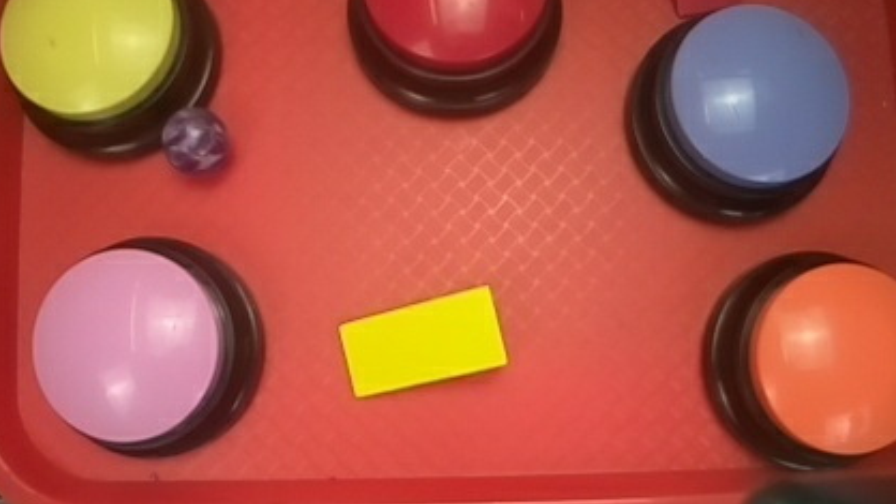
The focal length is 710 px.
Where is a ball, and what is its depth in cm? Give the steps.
Position in the image: (198, 140)
Edge pixels: (172, 117), (220, 165)
Span in pixels = √((220 - 172)² + (165 - 117)²) = 68 px
Real span ≈ 2.5 cm
Depth = focal length · real span / span in pixels = 710 · 2.5 / 68 = 26.1 cm
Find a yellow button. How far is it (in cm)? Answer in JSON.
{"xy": [86, 31], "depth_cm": 25.1}
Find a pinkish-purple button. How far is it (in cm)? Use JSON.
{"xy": [133, 346], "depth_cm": 24.9}
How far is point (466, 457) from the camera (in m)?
0.282
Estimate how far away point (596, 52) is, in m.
0.291
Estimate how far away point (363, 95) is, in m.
0.288
